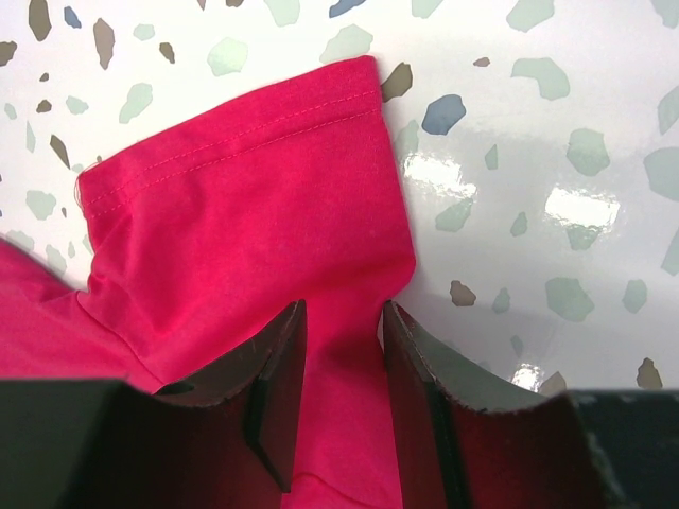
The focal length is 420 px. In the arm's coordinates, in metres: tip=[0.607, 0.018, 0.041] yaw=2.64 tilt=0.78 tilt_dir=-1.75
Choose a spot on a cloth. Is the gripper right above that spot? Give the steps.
Cloth: at (262, 204)
Going straight down, the gripper lands at: (357, 300)
Offset right in the image: about -0.041 m
Offset up in the image: about 0.037 m
Image right, in the arm's axes = (cos(yaw), sin(yaw)) = (cos(2.64), sin(2.64)) = (-0.877, 0.481)
Image up, in the arm's axes = (-sin(yaw), cos(yaw)) = (-0.481, -0.877)
Move = offset right * image right + offset up * image up = -0.041 * (-0.877, 0.481) + 0.037 * (-0.481, -0.877) = (0.018, -0.052) m
New position = tip + move = (0.607, 0.018) + (0.018, -0.052) = (0.625, -0.034) m
Length of the move = sqrt(0.018^2 + (-0.052)^2) = 0.055 m
Lined up (within 0.02 m)? 0.055 >= 0.02, so no
